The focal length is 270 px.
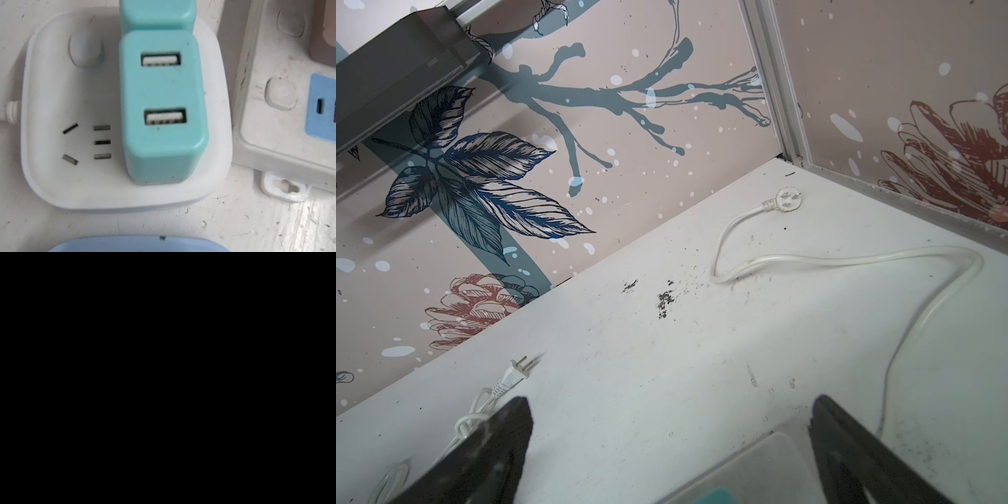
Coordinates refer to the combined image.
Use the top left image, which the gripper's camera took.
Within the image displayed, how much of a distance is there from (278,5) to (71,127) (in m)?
0.126

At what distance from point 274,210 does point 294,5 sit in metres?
0.108

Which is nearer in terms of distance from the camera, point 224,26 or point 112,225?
point 112,225

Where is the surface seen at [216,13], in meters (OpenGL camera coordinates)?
(0.033, 0.069, -0.190)

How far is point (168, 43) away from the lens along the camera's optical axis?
90mm

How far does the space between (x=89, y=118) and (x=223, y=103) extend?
0.212 ft

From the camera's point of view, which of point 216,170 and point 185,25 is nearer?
point 185,25

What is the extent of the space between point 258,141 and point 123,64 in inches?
2.97

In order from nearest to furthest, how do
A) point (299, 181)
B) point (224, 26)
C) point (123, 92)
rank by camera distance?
point (123, 92) < point (299, 181) < point (224, 26)

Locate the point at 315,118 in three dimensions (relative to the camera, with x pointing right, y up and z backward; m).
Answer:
(0.074, 0.003, -0.136)

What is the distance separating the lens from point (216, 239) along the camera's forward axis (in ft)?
0.462

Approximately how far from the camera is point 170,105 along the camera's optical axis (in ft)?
0.274

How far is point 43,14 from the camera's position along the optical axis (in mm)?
180

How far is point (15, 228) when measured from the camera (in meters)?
0.135

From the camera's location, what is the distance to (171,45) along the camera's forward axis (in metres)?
0.090

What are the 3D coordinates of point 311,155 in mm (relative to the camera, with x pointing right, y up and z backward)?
(70, -14, -129)

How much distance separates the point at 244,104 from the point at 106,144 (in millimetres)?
69

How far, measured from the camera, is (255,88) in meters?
0.139

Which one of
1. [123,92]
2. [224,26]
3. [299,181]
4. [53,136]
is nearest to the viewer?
[123,92]

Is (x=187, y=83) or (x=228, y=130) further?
(x=228, y=130)

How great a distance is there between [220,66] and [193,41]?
0.055 metres

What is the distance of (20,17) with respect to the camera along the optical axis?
178mm

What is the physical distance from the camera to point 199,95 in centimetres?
8.6
